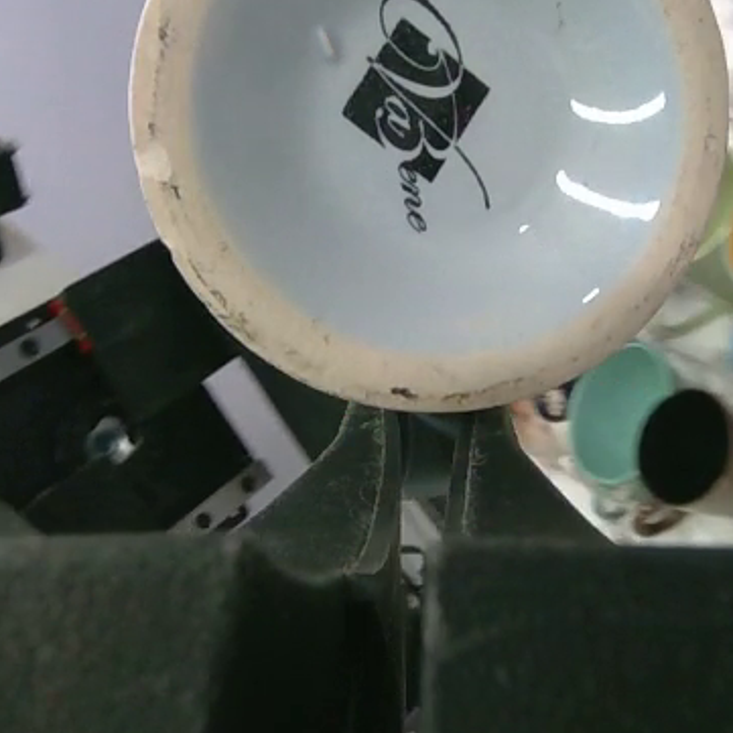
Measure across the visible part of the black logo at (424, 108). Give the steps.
Actual span ≈ 1.7 cm
Opposite edges: (374, 138), (476, 78)
Span in pixels = √((476 − 374)² + (138 − 78)²) = 118 px
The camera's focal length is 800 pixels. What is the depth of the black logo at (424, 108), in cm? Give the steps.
Depth = focal length × actual span ÷ span in pixels = 800 × 1.7 ÷ 118 = 11.5 cm
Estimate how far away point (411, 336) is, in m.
0.112
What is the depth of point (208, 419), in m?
0.283
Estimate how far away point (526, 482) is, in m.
0.092
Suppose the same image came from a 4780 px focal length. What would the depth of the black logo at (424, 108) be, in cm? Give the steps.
Depth = focal length × actual span ÷ span in pixels = 4780 × 1.7 ÷ 118 = 68.9 cm
